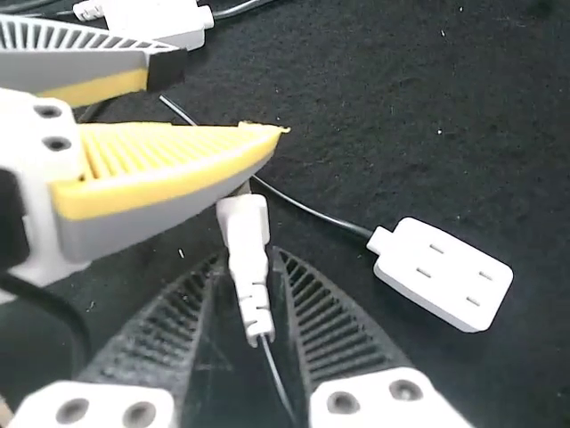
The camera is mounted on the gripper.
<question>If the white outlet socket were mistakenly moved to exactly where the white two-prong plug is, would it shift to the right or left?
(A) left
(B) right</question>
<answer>A</answer>
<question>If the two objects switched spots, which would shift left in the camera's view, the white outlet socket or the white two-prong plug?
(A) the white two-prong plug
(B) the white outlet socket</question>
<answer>B</answer>
